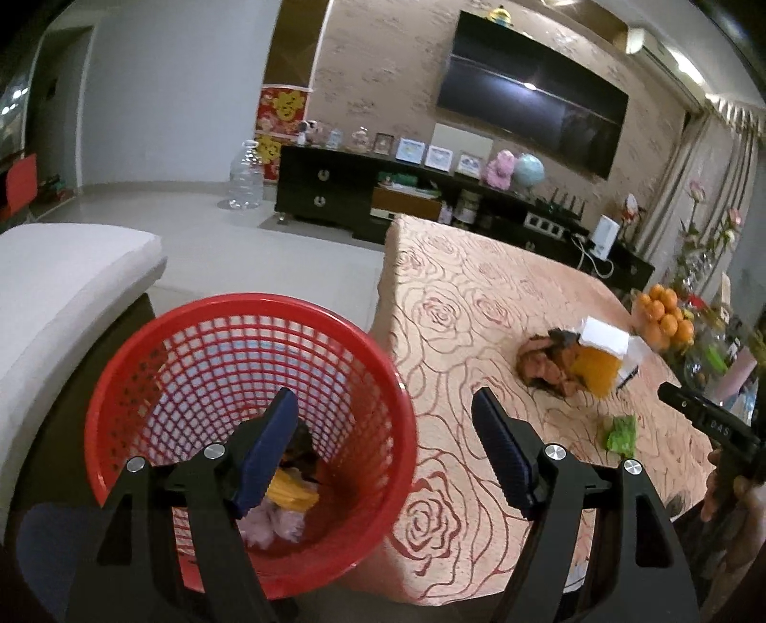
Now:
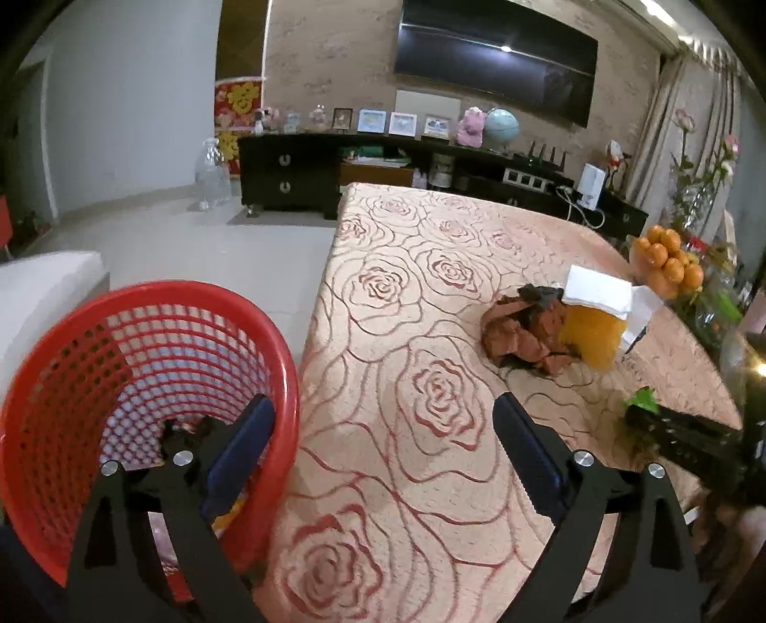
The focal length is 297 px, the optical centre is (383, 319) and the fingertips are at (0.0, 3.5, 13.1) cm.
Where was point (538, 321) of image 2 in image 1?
[560, 356]
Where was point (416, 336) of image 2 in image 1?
[470, 357]
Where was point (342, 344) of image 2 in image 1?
[418, 356]
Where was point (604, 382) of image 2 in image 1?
[601, 407]
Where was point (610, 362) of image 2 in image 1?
[607, 392]
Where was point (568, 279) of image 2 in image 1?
[584, 327]
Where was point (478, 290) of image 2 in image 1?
[511, 327]
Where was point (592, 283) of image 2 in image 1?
[602, 332]
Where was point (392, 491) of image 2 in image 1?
[463, 464]
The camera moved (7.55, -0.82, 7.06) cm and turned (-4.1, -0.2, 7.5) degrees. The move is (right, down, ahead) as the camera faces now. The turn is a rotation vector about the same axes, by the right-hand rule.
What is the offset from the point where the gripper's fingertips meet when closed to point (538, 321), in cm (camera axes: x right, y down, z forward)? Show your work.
Same point in image 1: (560, 356)
Lens distortion: too large to triangulate
Depth by eye ~ 21.6 cm
Right of the camera ~ 12.5 cm
Down from the camera ~ 0.2 cm
Offset = (right, down, depth) - fingertips = (12.5, 0.2, 21.6) - (0.0, 3.5, 13.1) = (12.5, -3.3, 8.5) cm
Between the fingers? no
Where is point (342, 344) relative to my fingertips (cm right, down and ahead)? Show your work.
Same point in image 1: (418, 356)
Lens distortion: small
With the camera's turn undone = (418, 356) rotated by (4.1, 0.2, -7.5) degrees = (422, 330)
Disparity in x = 422 - 342 = 80 px
Pixels from centre = 422 - 383 = 39 px
Depth = (focal length * move right - pixels from centre * move ahead) / disparity = (297 * 7.55 - 39 * 7.06) / 80 = (2242.35 - 275.34) / 80 = 1967.01 / 80 = 24.6 cm
Right of the camera = (x - centre x) * depth / focal length = (342 - 383) * 24.6 / 297 = -3.4 cm
Down from the camera = (y - centre y) * depth / focal length = (344 - 319) * 24.6 / 297 = 2.1 cm
Offset = (right, down, depth) - fingertips = (-3.4, 2.1, 24.6) - (0.0, 3.5, 13.1) = (-3.4, -1.4, 11.5) cm
Between the fingers? no
